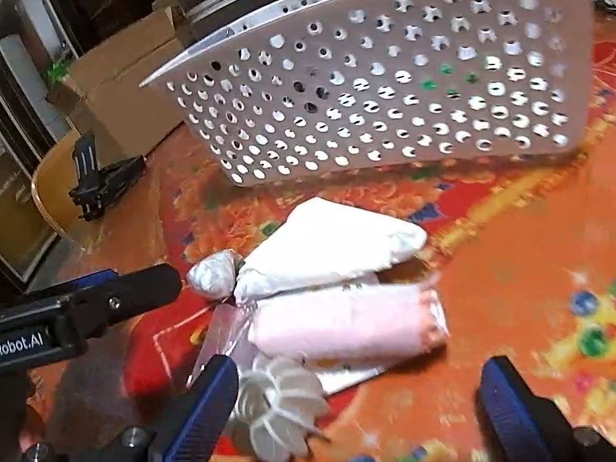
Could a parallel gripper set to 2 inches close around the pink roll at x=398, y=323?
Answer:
yes
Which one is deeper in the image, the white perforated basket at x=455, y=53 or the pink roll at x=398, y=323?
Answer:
The white perforated basket, I'd say.
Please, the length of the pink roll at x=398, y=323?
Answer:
Estimated 0.076 meters.
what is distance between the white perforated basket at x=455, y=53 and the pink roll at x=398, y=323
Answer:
roughly 0.129 meters
